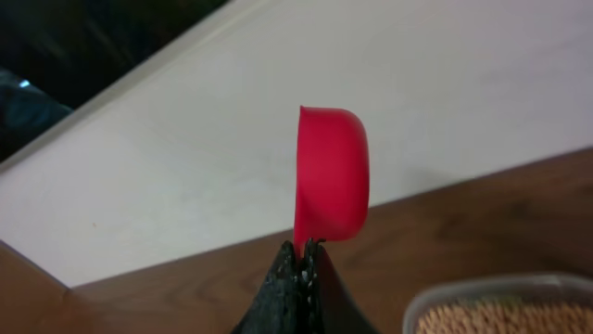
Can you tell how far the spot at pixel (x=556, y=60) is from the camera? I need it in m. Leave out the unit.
0.364
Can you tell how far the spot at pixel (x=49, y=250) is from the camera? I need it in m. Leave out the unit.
0.791
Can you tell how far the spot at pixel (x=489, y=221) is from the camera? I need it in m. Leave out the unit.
0.389
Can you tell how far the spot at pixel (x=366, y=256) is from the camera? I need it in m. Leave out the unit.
0.446
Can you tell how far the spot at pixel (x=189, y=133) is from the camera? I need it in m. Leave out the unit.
0.507
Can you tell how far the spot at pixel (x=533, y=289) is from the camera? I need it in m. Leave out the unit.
0.255
